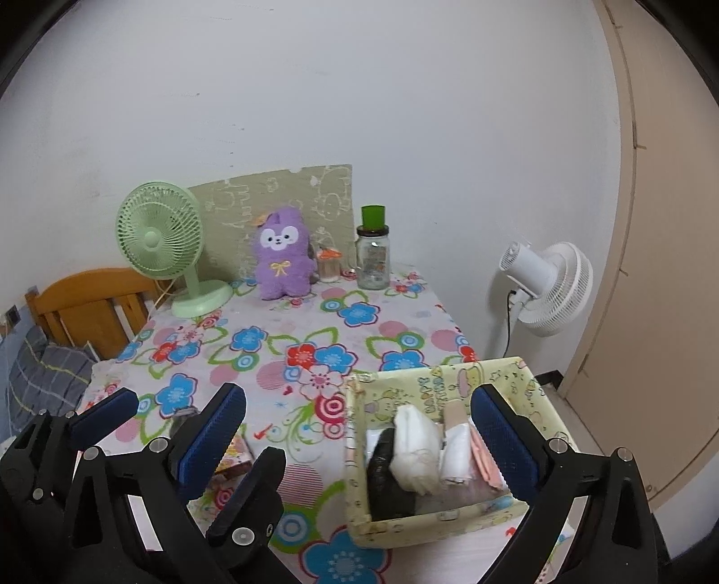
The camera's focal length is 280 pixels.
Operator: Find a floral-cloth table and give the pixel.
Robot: [315, 315]
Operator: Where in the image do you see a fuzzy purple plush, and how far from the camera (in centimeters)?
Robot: [282, 258], 60cm
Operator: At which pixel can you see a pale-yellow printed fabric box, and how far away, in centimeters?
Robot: [443, 515], 14cm
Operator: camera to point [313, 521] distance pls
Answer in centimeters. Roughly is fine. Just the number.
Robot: 22
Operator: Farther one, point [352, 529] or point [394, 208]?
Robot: point [394, 208]
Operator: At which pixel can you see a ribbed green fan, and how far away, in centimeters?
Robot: [164, 243], 44cm
